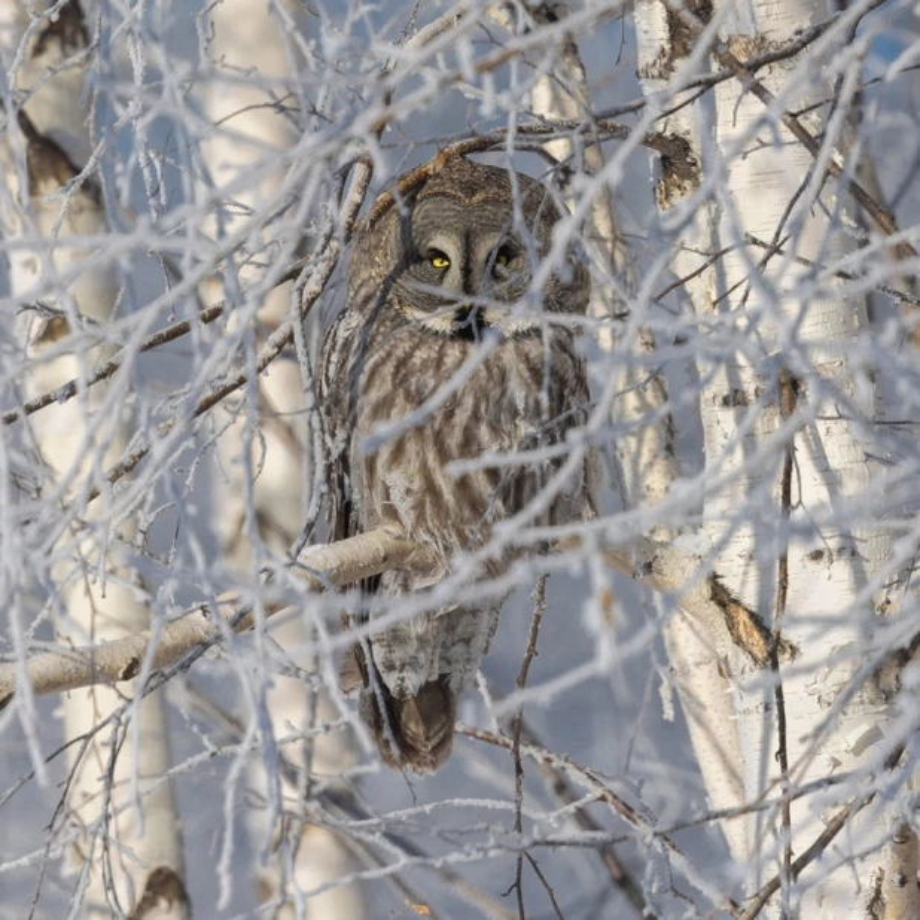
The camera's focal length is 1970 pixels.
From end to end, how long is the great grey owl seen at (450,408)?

0.62 meters

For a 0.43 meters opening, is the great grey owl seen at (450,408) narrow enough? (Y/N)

Y

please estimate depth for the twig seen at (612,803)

1.90 meters

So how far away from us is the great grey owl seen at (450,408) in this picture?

1.98 meters

